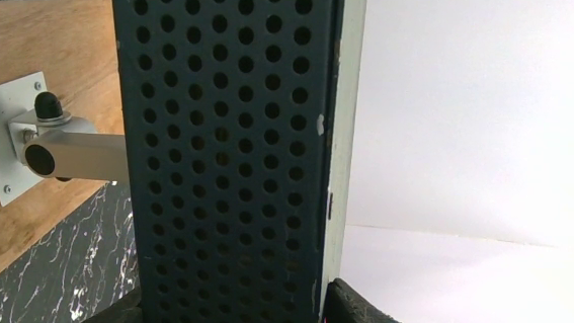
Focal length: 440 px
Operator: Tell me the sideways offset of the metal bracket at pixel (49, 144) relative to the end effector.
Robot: Left: 16.3 centimetres.
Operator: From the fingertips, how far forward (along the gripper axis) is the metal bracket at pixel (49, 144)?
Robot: 19.4 centimetres.
